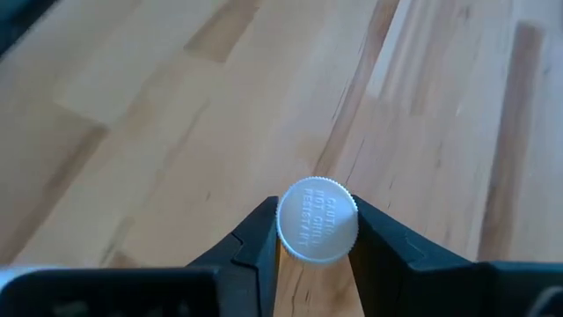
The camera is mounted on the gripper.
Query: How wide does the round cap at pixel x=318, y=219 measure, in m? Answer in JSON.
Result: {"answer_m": 0.025}
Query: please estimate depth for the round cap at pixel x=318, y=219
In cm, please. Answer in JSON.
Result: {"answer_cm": 8.5}
